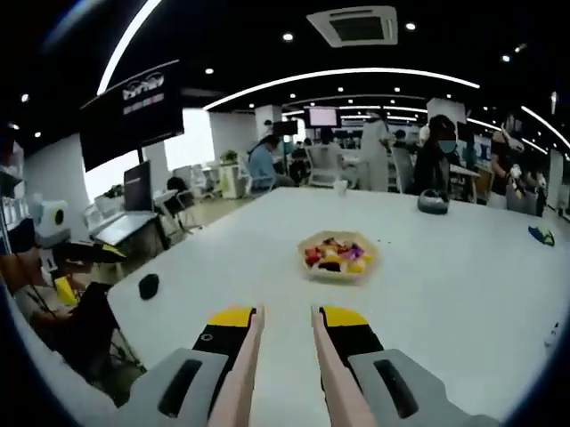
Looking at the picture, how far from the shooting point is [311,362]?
0.126 meters

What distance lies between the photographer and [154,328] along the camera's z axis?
0.168 metres

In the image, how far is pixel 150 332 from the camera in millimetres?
163

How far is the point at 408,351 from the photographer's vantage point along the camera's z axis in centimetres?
10.7

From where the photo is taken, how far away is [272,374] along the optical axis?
0.396ft

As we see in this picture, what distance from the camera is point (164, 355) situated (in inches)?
5.43

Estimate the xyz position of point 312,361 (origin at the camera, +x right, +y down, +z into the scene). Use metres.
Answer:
(0.020, 0.121, 0.126)

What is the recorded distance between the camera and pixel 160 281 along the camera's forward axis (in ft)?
0.792

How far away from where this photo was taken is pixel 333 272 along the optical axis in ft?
0.661

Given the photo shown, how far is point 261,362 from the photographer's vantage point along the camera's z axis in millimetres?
132
